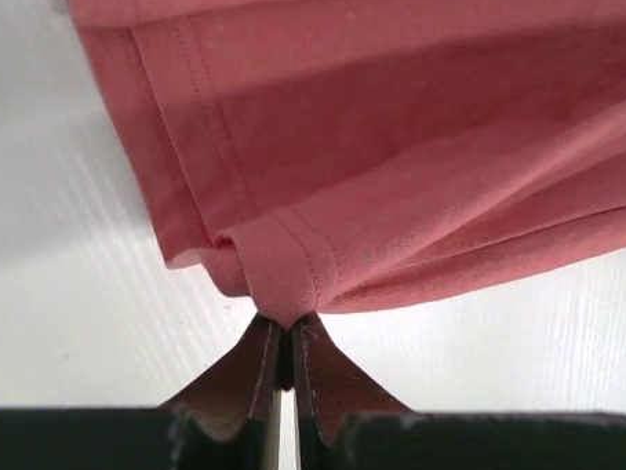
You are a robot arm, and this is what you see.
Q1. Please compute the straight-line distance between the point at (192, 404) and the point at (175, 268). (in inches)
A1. 6.3 in

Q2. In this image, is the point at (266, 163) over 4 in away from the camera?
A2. yes

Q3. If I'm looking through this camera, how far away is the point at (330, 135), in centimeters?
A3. 21.5 cm

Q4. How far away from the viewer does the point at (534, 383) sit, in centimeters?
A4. 37.7 cm

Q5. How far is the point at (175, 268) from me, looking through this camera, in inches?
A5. 9.0 in

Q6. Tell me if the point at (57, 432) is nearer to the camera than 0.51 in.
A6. no

